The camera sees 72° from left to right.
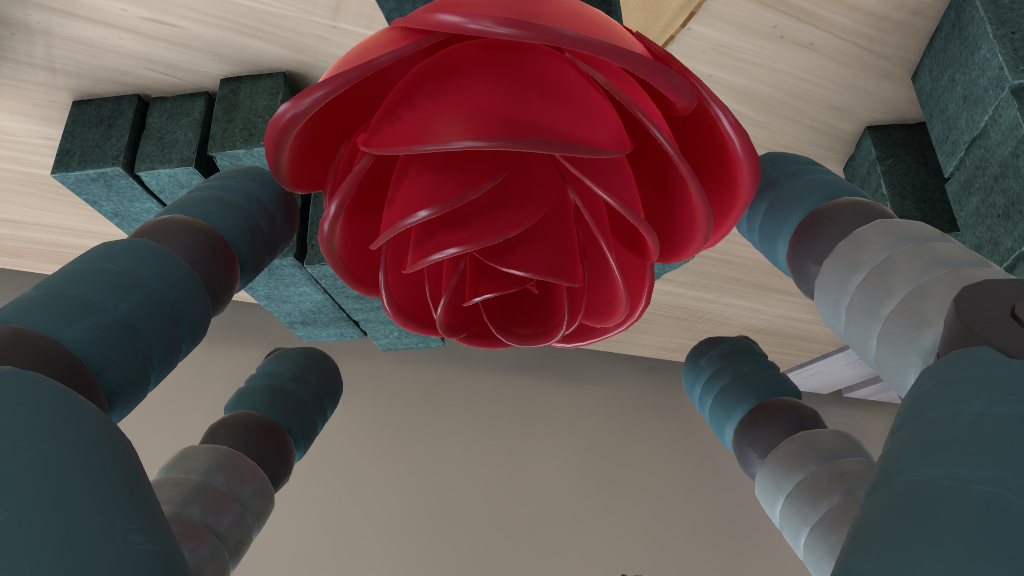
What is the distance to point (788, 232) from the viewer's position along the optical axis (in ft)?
0.33

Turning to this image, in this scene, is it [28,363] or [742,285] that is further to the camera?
[742,285]

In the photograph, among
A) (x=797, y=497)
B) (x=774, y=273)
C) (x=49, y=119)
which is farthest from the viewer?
(x=774, y=273)

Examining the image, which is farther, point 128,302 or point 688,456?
point 688,456

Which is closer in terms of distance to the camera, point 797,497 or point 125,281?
point 125,281

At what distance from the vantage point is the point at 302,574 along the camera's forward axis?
0.56 metres

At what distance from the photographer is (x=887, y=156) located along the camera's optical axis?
1.216 ft

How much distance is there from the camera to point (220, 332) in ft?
2.00

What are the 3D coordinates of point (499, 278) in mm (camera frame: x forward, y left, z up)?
(100, 2, 1)

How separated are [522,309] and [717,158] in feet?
0.13

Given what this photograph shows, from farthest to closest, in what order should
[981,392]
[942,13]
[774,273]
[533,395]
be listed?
[533,395]
[774,273]
[942,13]
[981,392]

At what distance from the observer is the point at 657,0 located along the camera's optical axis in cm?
29.5

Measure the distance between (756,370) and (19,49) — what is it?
0.35 m

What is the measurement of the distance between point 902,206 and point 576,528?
1.446ft

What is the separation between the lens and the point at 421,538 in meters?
0.61

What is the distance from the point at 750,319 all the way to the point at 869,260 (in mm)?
573

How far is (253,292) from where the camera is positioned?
1.171ft

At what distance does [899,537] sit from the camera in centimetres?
5.1

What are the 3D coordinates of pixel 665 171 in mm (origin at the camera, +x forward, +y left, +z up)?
(117, -26, 19)

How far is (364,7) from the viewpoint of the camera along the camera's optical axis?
0.30 metres

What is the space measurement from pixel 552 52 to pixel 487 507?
1.955 ft

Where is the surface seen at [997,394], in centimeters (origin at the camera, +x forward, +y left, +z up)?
(6.0, -4.2, -0.9)

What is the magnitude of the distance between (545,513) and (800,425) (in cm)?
58.8
